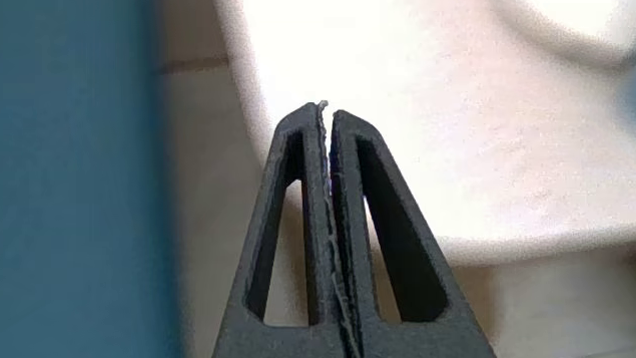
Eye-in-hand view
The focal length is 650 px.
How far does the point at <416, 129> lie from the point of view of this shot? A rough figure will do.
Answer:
~523 millimetres
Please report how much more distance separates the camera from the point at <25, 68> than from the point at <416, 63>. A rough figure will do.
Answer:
~403 millimetres
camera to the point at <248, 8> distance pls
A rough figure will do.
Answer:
~615 millimetres
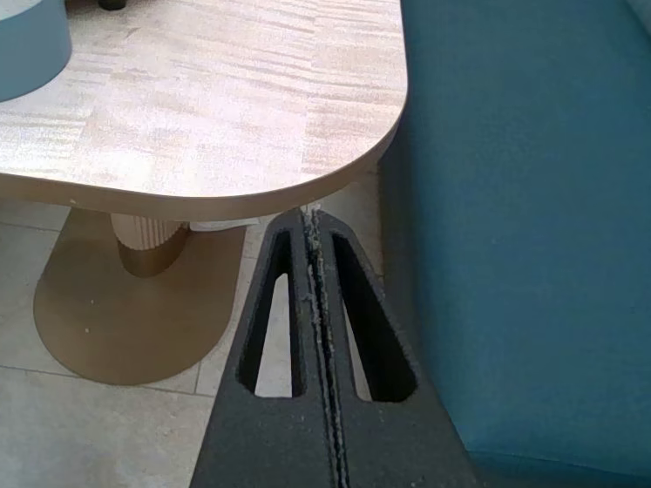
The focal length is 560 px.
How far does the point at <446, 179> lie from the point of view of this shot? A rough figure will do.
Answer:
~809 millimetres
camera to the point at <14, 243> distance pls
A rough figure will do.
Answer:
~1087 millimetres
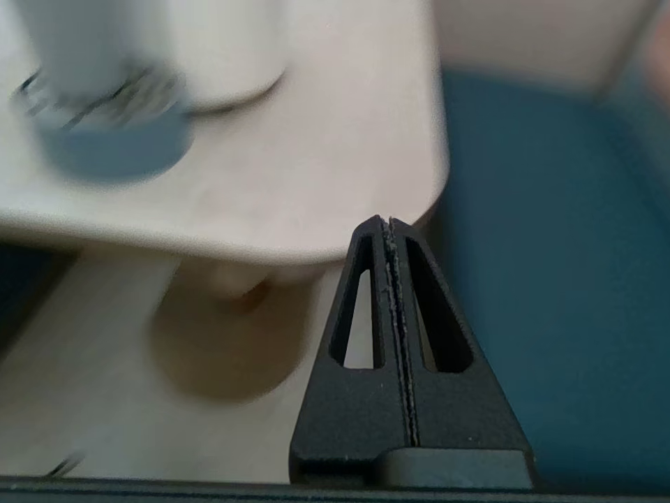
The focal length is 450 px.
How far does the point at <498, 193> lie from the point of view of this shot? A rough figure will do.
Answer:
~904 millimetres
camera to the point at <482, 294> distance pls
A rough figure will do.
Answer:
~721 millimetres
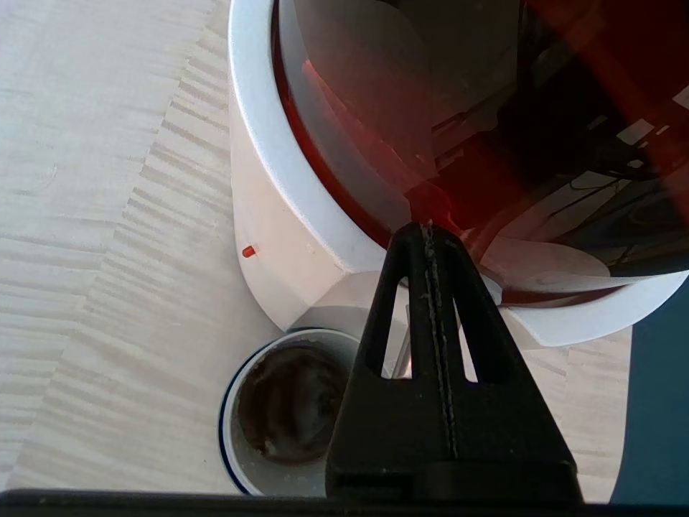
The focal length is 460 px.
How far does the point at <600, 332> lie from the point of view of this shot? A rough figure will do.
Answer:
~152 millimetres
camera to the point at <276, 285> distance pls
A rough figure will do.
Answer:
~240 millimetres
